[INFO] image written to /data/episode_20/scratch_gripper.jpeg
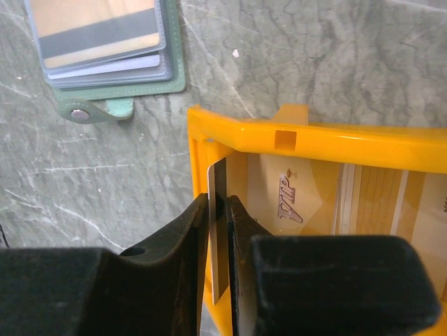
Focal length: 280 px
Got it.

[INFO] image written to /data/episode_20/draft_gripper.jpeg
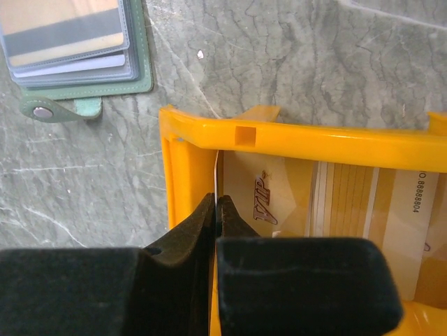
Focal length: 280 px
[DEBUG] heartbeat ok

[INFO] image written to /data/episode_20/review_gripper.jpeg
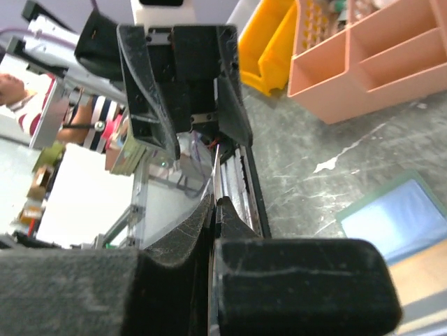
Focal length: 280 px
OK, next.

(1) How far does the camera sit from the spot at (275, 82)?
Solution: 507 mm
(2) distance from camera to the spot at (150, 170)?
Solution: 1043 mm
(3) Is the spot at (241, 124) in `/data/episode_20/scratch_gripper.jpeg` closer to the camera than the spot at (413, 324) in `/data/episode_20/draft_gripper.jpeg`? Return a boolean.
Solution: True
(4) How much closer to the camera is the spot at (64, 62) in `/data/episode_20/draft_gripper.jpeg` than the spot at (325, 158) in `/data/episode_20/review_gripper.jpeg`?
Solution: 223 mm
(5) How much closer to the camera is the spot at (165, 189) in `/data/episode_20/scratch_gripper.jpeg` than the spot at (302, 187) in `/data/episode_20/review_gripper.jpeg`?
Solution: 201 mm
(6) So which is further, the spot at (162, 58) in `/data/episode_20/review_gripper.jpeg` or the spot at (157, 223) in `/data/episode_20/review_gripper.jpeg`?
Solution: The spot at (157, 223) in `/data/episode_20/review_gripper.jpeg`
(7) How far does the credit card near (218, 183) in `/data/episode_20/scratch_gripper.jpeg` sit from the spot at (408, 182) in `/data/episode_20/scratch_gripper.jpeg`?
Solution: 101 mm
